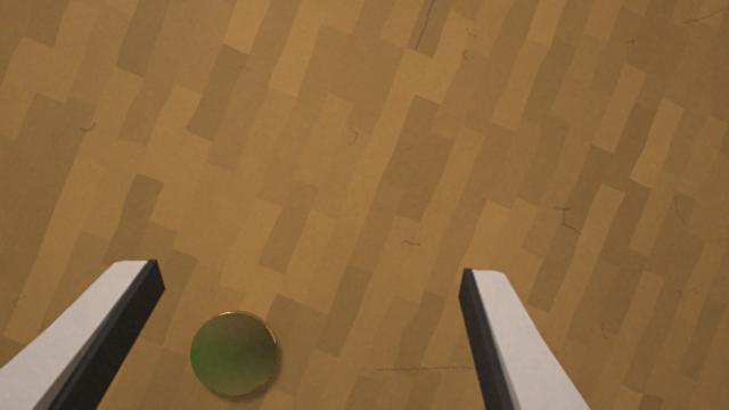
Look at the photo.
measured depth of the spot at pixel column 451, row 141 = 0.14 m
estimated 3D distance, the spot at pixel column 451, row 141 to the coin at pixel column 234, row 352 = 0.09 m
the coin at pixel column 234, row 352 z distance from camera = 0.13 m
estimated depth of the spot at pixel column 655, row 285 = 0.15 m
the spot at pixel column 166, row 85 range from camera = 0.13 m
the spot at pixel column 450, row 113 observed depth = 0.14 m
